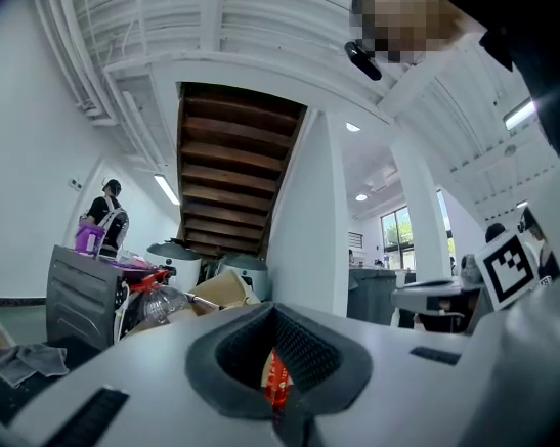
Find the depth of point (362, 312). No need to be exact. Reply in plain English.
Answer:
0.8 meters.
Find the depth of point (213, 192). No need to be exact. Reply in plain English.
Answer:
1.9 meters.
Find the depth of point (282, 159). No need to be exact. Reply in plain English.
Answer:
1.7 meters.
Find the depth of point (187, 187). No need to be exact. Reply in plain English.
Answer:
1.8 meters.
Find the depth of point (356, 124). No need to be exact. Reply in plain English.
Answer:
1.3 meters.
